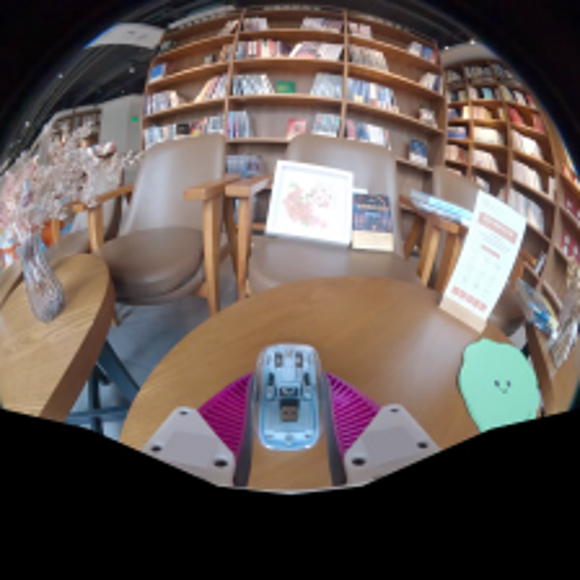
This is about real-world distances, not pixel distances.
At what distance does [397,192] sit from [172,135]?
1.817m

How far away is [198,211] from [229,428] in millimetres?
918

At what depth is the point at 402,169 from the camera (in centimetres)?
166.2

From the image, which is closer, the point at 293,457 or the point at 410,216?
the point at 293,457

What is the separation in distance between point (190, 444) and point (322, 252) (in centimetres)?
66.6

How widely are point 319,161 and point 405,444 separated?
0.913 m

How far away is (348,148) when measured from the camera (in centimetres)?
76.8

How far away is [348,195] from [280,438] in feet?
2.621

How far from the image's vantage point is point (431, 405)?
18.8 centimetres

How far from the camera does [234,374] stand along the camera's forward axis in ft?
0.716

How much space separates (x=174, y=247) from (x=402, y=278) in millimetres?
723

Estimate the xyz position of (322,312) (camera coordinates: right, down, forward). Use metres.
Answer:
(0.045, 0.032, 0.314)

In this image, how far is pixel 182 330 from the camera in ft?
3.134

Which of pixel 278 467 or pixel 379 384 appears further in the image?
pixel 379 384

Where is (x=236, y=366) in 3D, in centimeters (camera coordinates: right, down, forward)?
(-5.7, 8.2, 22.6)

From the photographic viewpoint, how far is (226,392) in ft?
0.397

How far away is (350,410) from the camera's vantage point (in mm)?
103

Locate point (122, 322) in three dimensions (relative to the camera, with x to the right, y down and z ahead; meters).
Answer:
(-0.872, 0.174, 0.930)

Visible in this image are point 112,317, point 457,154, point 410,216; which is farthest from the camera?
point 457,154

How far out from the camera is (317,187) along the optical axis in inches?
30.01

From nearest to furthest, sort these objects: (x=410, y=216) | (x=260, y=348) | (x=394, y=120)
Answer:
(x=260, y=348), (x=394, y=120), (x=410, y=216)

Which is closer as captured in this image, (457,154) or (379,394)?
(379,394)

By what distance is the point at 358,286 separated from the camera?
1.238 feet
